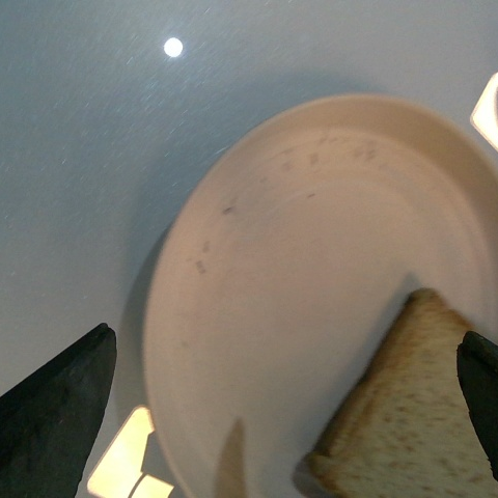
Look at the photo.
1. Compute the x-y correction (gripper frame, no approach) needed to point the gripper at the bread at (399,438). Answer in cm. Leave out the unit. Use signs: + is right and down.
6.3, 10.1
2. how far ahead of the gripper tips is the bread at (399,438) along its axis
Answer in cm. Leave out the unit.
4.6
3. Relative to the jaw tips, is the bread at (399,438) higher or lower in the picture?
lower
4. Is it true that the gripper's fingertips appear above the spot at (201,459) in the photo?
yes
